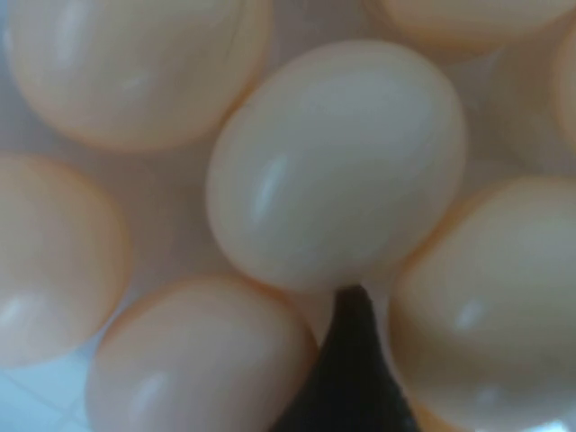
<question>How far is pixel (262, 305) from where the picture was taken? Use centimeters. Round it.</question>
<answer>11 centimeters.</answer>
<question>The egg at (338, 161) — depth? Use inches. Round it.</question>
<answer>The camera is 4 inches from the egg at (338, 161).</answer>
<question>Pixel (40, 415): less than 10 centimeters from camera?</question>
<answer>no</answer>
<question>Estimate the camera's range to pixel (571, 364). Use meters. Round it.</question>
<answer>Looks like 0.10 meters.</answer>
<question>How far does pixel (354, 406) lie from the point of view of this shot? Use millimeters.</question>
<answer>Looks like 70 millimeters.</answer>
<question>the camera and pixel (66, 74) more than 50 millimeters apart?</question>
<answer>yes</answer>
